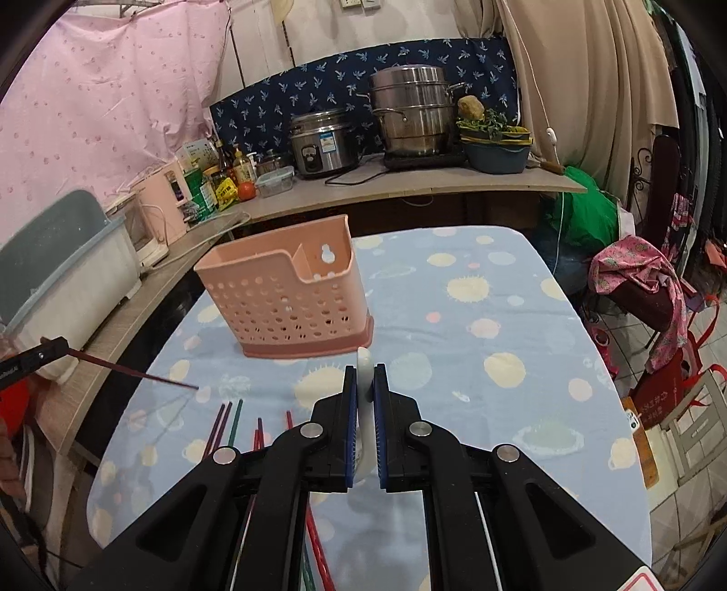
How far away does the spot at pixel (556,261) sit from the point where this was shot? Report lengths in centimeters.
The depth of the spot at pixel (556,261) is 86.7 cm.
does the spot at pixel (226,465) sit closer to the lens than the spot at pixel (559,319) does
True or false?
True
how far away is the spot at pixel (555,465) from the camera in this shot
Report lengths in centimeters.
Measured from the camera, the spot at pixel (555,465) is 17.5 cm away.
How far apart, point to point, are the spot at pixel (504,326) and the spot at pixel (556,261)? Report lengths in centimeters.
The spot at pixel (556,261) lies at a distance from the spot at pixel (504,326) of about 79.8 cm.
Roughly how far is the spot at pixel (589,303) from the spot at pixel (559,319) in the actual scene? Report lengths in centimeters.
In the real scene, the spot at pixel (589,303) and the spot at pixel (559,319) are separated by 101.6 cm, point to point.
how far between the spot at pixel (350,349) and the spot at pixel (555,465)
Report lengths in centimeters.
The estimated distance from the spot at pixel (555,465) to the spot at pixel (350,349) is 25.8 cm.
Tell me which of the spot at pixel (504,326) and the spot at pixel (589,303) sits nearer to the lens.
From the camera's viewpoint, the closer of the spot at pixel (504,326) and the spot at pixel (589,303) is the spot at pixel (504,326).
what depth is the spot at pixel (350,349) at
Report lengths in centimeters.
The distance from the camera to the spot at pixel (350,349) is 33.5 cm.
